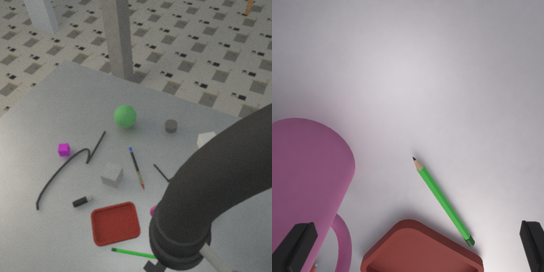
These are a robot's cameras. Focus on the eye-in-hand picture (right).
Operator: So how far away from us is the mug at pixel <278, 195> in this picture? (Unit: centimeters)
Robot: 15 cm
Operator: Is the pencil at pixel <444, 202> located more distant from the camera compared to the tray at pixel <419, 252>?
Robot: No
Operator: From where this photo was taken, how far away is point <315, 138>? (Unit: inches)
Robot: 8 in
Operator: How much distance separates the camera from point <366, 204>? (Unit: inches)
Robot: 10 in
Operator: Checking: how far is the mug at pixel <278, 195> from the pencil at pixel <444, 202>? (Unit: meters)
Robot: 0.13 m
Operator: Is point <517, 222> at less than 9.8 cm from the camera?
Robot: No
